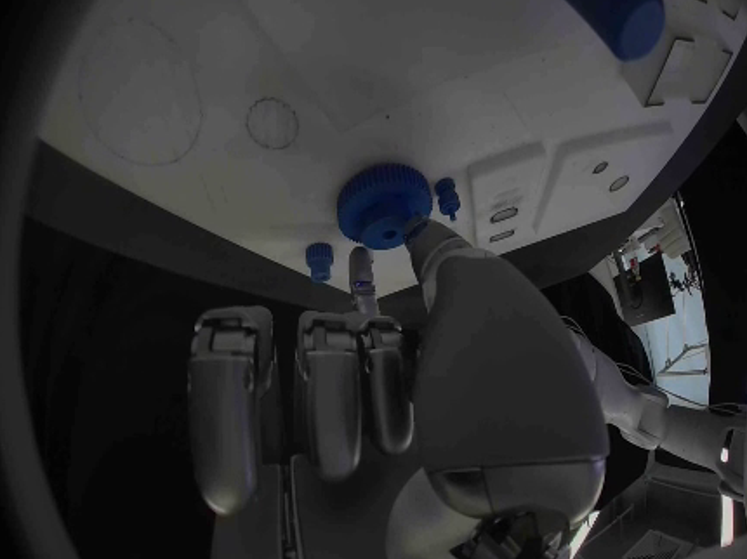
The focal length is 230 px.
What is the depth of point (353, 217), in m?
0.132
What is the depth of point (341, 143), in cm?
10.1
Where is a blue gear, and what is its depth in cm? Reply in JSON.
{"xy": [376, 207], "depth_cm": 12.8}
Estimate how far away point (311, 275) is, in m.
0.172
